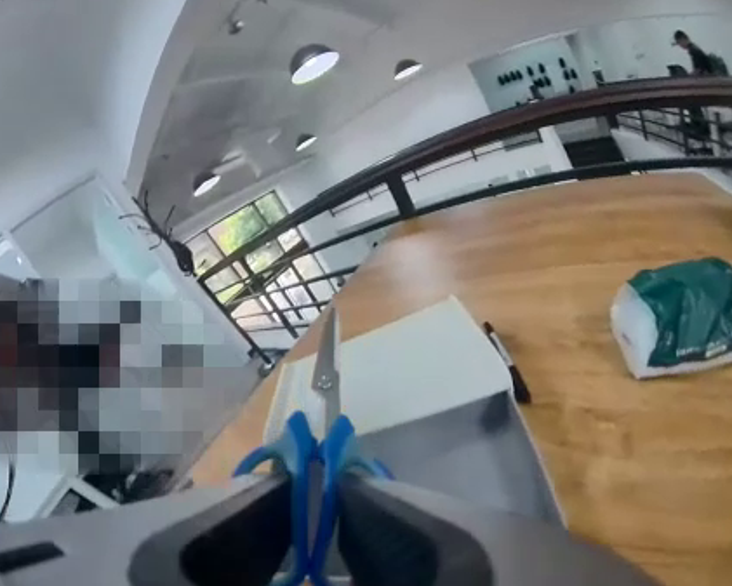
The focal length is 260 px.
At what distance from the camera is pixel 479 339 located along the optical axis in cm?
24.0

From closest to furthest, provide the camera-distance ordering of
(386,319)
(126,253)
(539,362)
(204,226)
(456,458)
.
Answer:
1. (456,458)
2. (539,362)
3. (386,319)
4. (126,253)
5. (204,226)

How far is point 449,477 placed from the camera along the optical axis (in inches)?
8.08

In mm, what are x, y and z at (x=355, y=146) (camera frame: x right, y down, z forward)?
(-169, -3626, 6326)

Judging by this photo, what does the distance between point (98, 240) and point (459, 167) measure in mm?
6354

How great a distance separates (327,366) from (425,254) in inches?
23.04

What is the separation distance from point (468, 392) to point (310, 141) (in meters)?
6.914

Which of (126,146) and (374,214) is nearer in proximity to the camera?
(126,146)

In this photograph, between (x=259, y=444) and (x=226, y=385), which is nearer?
(x=259, y=444)

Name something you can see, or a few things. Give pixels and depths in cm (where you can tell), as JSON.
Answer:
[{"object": "closed blades", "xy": [324, 360], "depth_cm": 12.7}, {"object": "black pen", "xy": [503, 360]}]

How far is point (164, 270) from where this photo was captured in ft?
6.457

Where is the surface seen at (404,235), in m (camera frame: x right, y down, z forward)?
(0.125, -0.187, 0.870)

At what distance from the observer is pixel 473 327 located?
0.256m

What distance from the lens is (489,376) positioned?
20.3 cm

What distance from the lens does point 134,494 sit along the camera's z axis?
0.989 metres

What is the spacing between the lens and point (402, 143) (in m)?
5.937

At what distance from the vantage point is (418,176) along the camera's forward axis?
20.208ft

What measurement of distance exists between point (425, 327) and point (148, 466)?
7.818ft
